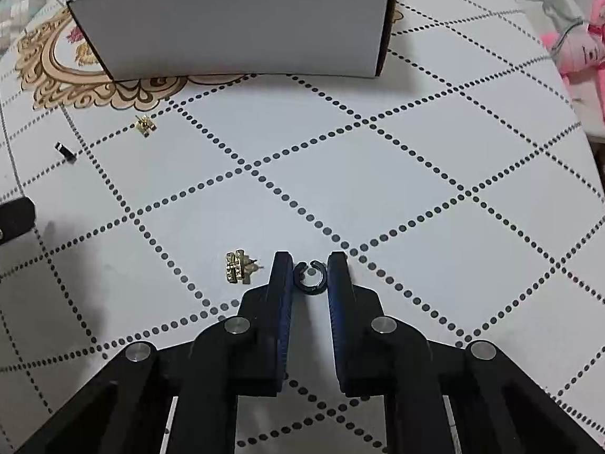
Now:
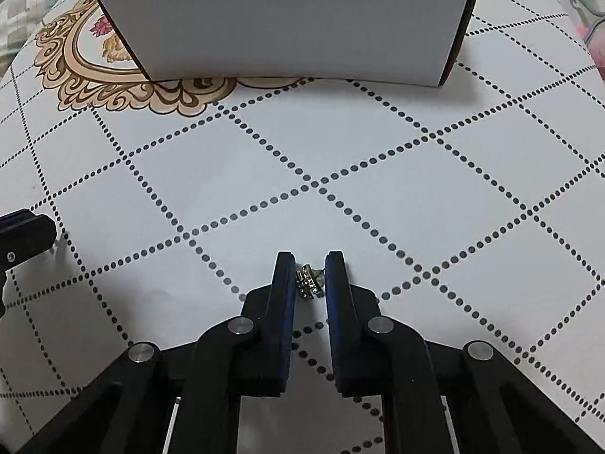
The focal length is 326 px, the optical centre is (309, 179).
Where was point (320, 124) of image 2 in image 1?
[258, 114]
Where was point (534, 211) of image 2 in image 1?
[473, 192]
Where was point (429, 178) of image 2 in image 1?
[359, 160]
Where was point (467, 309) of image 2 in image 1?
[398, 287]
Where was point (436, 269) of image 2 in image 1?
[364, 247]
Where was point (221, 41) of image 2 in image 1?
[172, 41]
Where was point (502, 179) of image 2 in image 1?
[437, 161]
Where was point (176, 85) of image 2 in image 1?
[135, 84]
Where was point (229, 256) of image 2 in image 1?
[167, 233]
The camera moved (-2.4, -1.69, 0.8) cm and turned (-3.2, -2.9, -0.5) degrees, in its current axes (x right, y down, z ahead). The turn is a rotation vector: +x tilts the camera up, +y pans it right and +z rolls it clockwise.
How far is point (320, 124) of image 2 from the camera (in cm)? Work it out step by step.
In image 1: (258, 114)
Lens distortion: small
With the camera's turn undone = (258, 114) rotated by (3.2, 2.9, 0.5) degrees = (275, 95)
Parallax in x = 275 - 320 = -45 px
Pixels from centre = 275 - 309 = -34 px
Depth = (focal length * move right - pixels from centre * move ahead) / parallax = (326 * (-2.4) - (-34) * 0.8) / (-45) = (-782.4 - (-27.2)) / (-45) = -755.2 / (-45) = 16.8 cm
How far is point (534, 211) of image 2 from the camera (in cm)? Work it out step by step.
In image 1: (473, 192)
Lens distortion: too large to triangulate
Depth ≈ 13.3 cm
